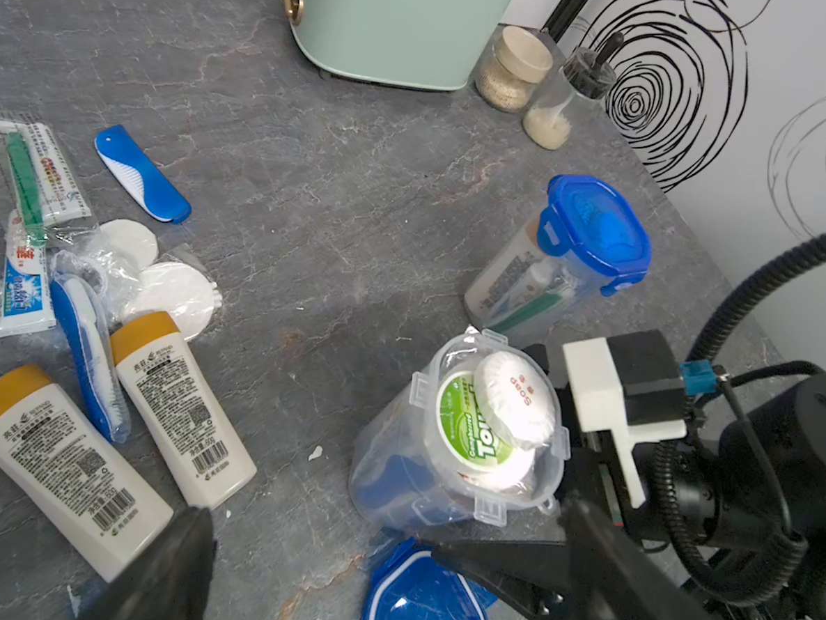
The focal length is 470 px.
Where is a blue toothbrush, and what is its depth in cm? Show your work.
Location: (90, 357)
Opposite edges: (66, 275), (119, 443)
Apparent size = sqrt((119 - 66)^2 + (443 - 275)^2) = 176 px
True size: about 10.3 cm
Depth = focal length * true size / apparent size = 470 * 10.3 / 176 = 27.5 cm
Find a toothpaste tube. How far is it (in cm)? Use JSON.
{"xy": [22, 285], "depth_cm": 28.4}
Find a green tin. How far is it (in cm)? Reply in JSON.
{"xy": [468, 428], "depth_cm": 21.9}
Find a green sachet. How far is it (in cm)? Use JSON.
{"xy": [28, 174], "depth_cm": 31.8}
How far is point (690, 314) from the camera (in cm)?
57.9
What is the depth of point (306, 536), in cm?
29.6
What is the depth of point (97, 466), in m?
0.253
